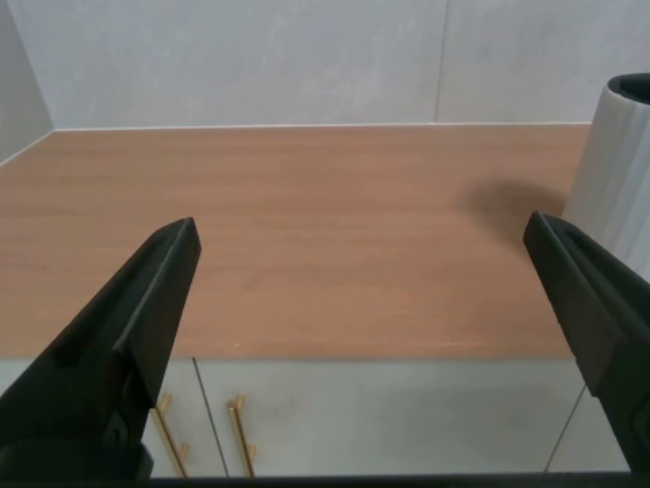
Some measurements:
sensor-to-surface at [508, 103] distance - 868 mm
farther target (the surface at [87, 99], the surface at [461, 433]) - The surface at [87, 99]
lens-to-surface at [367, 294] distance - 454 mm
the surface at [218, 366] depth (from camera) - 419 mm
